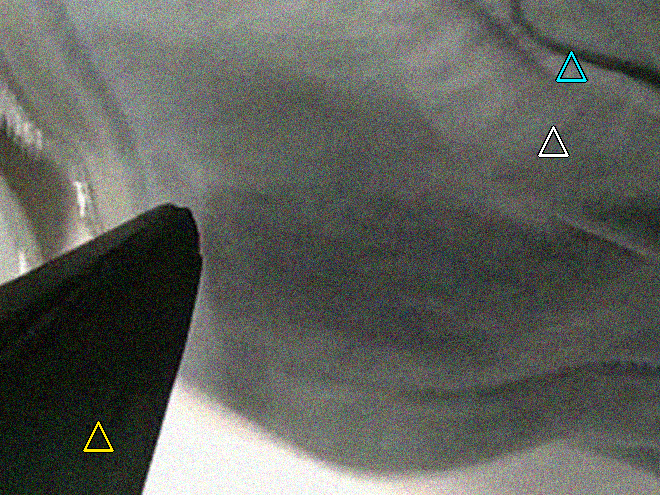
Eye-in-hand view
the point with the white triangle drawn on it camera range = 0.12 meters
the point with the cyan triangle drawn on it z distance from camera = 0.12 meters
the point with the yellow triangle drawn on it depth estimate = 0.12 meters
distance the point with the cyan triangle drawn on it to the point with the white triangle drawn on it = 0.01 meters
